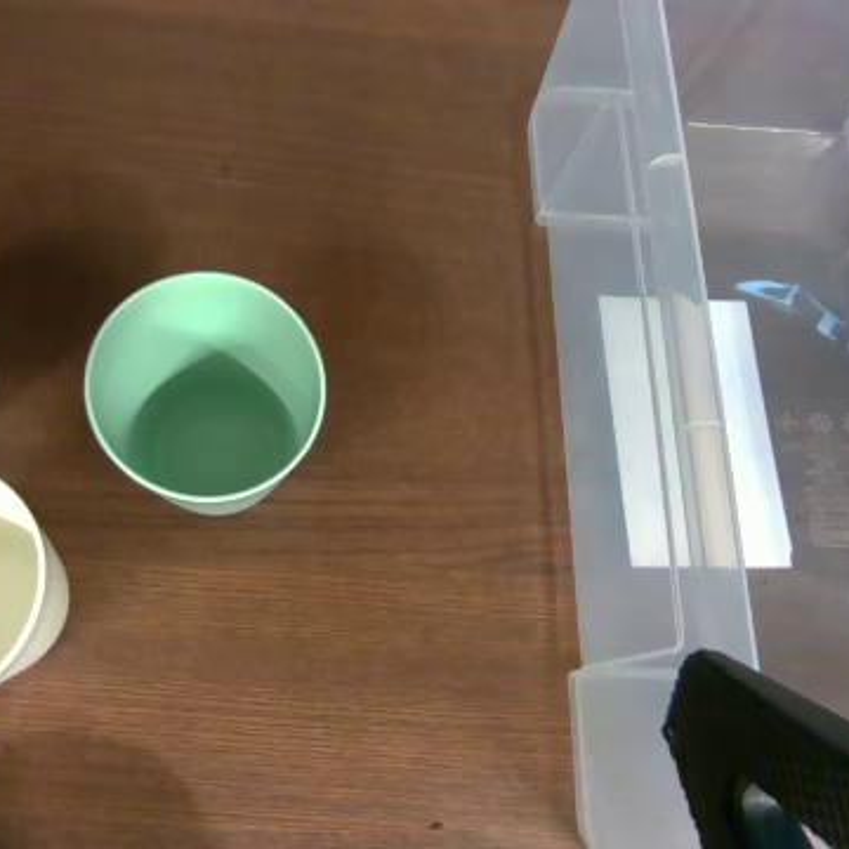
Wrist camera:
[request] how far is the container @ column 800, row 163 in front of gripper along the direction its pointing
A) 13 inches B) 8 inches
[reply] A) 13 inches
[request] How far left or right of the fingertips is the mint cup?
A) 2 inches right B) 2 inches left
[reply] B) 2 inches left
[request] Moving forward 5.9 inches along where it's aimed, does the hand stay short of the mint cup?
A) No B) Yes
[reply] B) Yes
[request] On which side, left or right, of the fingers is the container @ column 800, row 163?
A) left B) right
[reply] B) right
